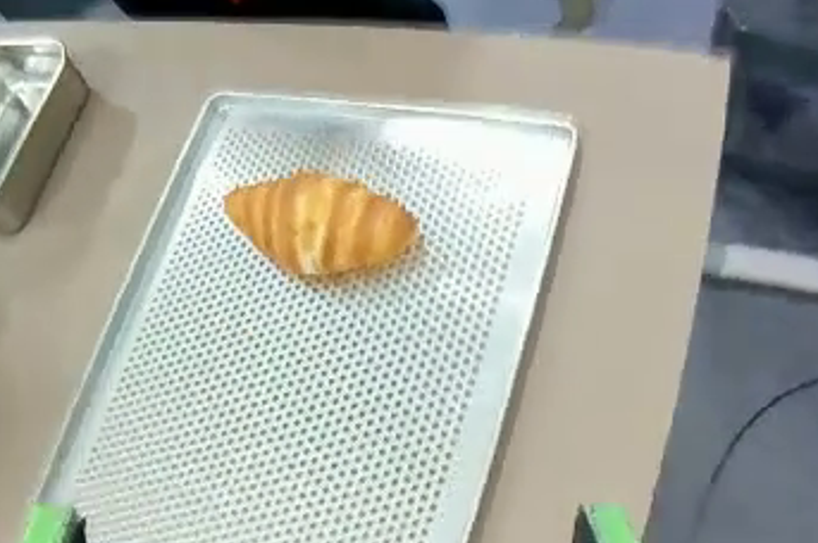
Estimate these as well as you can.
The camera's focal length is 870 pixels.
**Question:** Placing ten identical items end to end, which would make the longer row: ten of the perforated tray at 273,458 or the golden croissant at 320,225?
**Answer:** the perforated tray

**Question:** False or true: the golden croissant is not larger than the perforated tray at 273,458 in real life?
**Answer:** true

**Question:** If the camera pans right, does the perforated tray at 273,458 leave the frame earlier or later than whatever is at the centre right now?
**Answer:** earlier

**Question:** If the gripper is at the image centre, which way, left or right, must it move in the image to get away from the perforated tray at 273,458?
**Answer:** right

